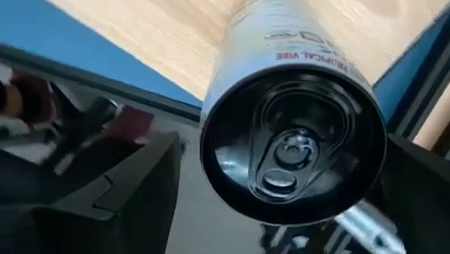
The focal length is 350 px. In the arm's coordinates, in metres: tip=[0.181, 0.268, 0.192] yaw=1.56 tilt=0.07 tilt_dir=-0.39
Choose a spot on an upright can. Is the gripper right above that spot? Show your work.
Upright can: pixel (292, 78)
Spot straight below the gripper: (285, 147)
Offset right in the picture ≈ 0.001 m
Offset up in the picture ≈ 0.024 m
Picture right, in the arm's axes = (cos(yaw), sin(yaw)) = (cos(1.56), sin(1.56)) = (0.011, 1.000)
Picture up, in the arm's axes = (-sin(yaw), cos(yaw)) = (-1.000, 0.011)
Move = offset right × picture right + offset up × picture up = 0.001 × (0.011, 1.000) + 0.024 × (-1.000, 0.011) = (-0.024, 0.001) m
Goal = tip + move = (0.181, 0.268) + (-0.024, 0.001) = (0.157, 0.269) m
Length of the move = √((-0.024)² + 0.001²) = 0.024 m
Lined up (within 0.02 m)? 0.024 ≥ 0.02, so no
